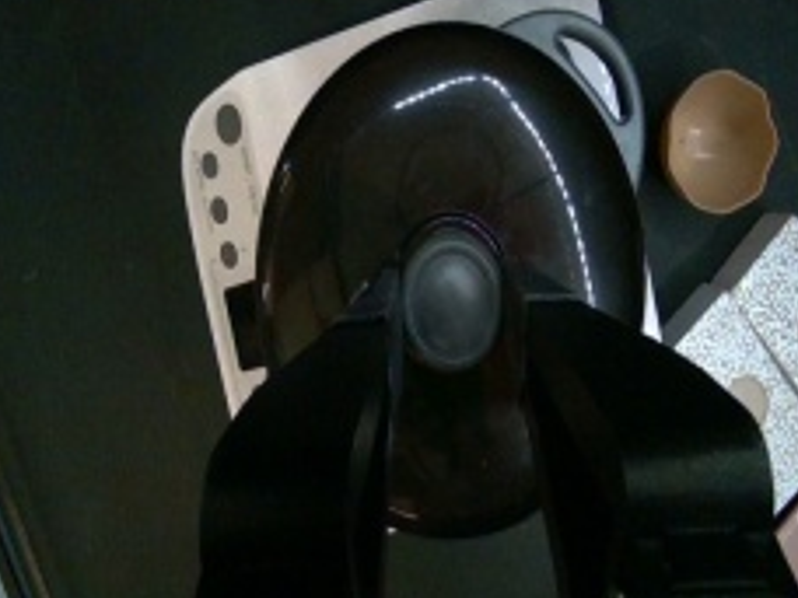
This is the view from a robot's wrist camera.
estimated depth of the small brown bowl = 0.240 metres.
width across the small brown bowl = 0.046 metres.
